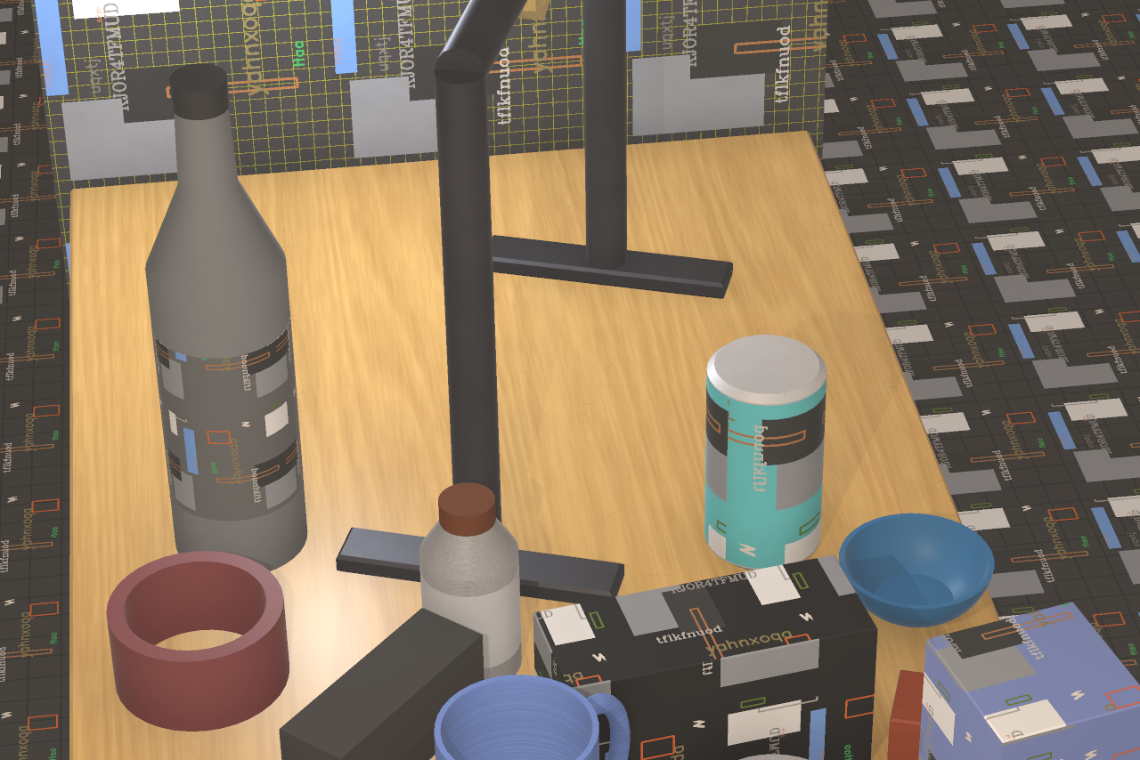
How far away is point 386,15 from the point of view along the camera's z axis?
2.065 metres

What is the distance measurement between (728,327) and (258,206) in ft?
1.134

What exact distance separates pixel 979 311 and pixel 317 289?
1.760 metres

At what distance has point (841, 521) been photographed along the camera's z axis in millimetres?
1788

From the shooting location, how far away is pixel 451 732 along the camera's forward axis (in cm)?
150.4

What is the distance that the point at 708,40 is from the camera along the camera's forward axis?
6.914 ft

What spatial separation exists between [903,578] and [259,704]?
14.46 inches

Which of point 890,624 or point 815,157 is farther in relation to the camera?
point 815,157

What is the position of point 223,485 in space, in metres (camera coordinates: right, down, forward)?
(-0.192, 0.058, 1.717)

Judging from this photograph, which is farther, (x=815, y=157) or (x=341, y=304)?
(x=815, y=157)

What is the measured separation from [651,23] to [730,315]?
0.242m

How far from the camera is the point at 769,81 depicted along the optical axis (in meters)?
2.132

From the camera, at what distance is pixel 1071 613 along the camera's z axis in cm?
140.6

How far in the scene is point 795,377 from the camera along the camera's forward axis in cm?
169.4

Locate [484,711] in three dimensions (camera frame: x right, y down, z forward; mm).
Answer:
(-42, 162, 1516)

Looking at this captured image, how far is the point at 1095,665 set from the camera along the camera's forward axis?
1.376 m

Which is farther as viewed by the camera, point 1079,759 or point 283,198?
point 283,198
